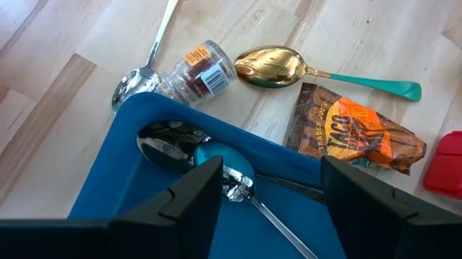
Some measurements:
**Question:** Placing cropped thumbnails of the steel spoon at (175, 147) and the taco packet at (354, 131) side by side in their original left-to-right order, which would be at the right end, the taco packet at (354, 131) or the steel spoon at (175, 147)?
**Answer:** The taco packet

**Question:** After the steel spoon at (175, 147) and the gold spoon at (272, 67) trade places, the steel spoon at (175, 147) ends up on which side of where it started in the image, left or right?
**Answer:** Right

**Question:** If the image is revealed gradually from the bottom up, which of the tipped spice jar at (198, 68) or the steel spoon at (175, 147) appears first?
**Answer:** The steel spoon

**Question:** For the shortest reach from an image edge to the blue tray at (117, 189), should the arm enter from the right or left edge?
**Answer:** Left

**Question:** Suppose the image were accidentally flipped horizontally. Would the taco packet at (354, 131) then show up to the left or right of the gold spoon at (272, 67)?
**Answer:** Left

**Question:** Judging by the camera image, is 'the gripper is not to the left of the tipped spice jar at (198, 68)' false or true?
**Answer:** True

